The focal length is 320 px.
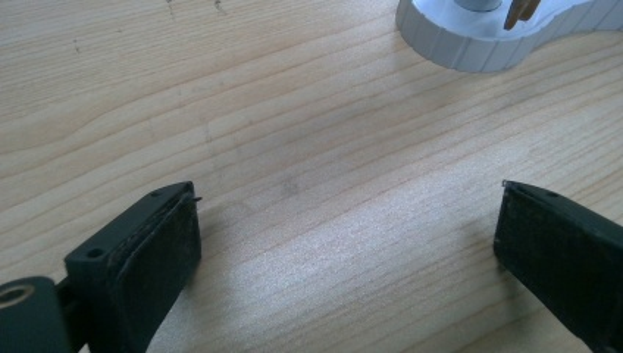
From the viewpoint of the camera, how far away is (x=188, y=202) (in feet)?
0.26

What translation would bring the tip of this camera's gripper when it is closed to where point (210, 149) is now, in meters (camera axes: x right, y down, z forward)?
(-0.046, -0.017, 0.001)

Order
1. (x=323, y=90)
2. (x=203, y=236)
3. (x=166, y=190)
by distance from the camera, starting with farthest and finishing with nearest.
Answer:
(x=323, y=90), (x=203, y=236), (x=166, y=190)

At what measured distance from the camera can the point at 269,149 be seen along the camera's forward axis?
0.11m

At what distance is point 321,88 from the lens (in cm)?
12.5

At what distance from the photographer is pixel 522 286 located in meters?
0.09

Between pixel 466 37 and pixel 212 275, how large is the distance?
4.76 inches

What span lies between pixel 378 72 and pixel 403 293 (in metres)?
0.08

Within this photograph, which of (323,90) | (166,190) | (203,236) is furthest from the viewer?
(323,90)

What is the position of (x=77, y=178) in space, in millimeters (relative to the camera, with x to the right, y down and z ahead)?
(-81, 1, 109)

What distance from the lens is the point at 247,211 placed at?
104mm

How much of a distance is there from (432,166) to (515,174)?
28 millimetres

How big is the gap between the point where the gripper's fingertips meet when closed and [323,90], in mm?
43

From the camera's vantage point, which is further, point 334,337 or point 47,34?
point 47,34

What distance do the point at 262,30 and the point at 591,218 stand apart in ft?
0.43

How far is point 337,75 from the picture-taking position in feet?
0.42

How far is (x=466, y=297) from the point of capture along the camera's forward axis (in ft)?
0.30

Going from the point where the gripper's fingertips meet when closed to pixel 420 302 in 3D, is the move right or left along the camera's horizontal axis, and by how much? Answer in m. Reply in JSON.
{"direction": "right", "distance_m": 0.022}

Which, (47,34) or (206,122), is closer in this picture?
(206,122)

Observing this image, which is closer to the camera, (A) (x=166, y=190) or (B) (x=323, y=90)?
(A) (x=166, y=190)

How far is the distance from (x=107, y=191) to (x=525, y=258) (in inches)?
4.94

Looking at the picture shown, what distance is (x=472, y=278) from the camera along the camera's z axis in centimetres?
9.4

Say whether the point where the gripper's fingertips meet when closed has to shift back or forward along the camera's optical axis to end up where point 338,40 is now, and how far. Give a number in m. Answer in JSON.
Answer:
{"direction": "forward", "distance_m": 0.023}

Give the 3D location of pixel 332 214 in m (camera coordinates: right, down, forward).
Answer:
(0.007, 0.012, 0.104)

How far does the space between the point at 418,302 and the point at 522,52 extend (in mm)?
105

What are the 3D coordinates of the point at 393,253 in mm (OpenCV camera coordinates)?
(25, 24, 98)

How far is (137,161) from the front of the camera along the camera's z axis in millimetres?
112
